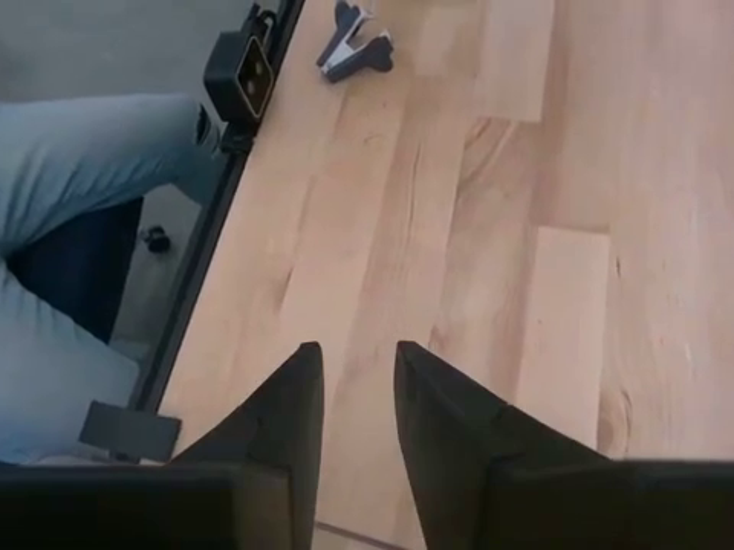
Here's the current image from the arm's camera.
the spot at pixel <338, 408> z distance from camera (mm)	284
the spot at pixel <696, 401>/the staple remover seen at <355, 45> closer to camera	spot at pixel <696, 401>
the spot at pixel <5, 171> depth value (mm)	621
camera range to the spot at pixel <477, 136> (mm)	349
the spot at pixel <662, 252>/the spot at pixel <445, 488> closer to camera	spot at pixel <445, 488>
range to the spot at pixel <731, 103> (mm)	344
